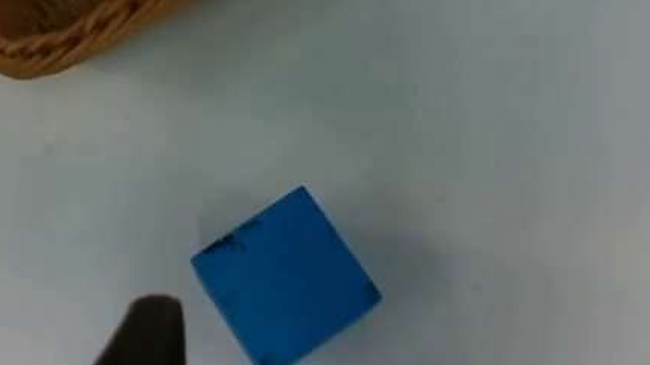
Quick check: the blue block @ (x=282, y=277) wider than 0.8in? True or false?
true
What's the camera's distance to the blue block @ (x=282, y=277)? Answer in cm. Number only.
32.7
